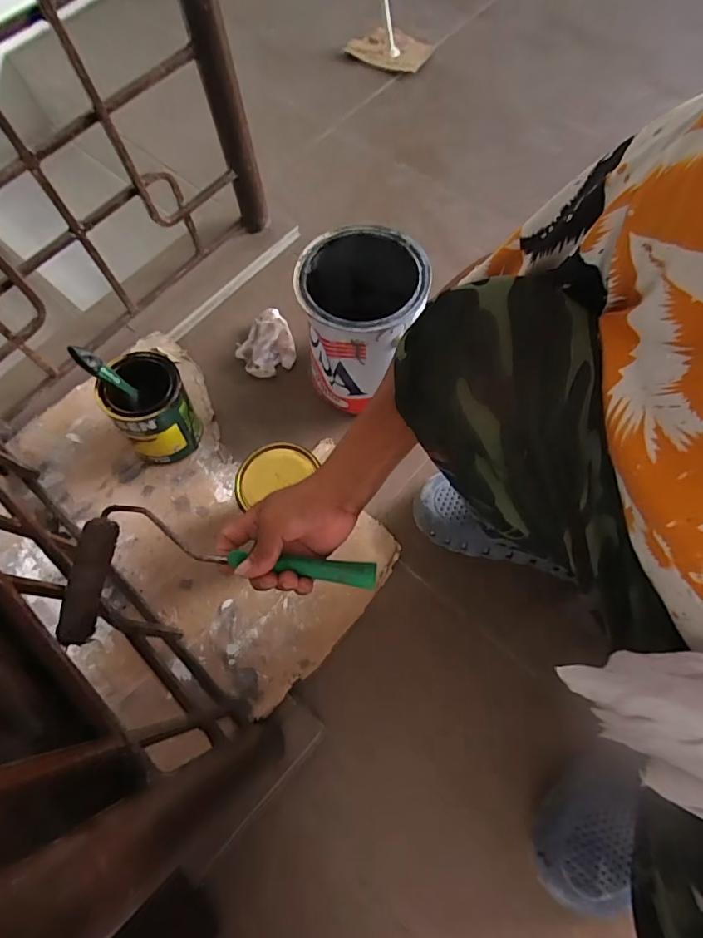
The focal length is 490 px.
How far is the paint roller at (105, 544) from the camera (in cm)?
45.1
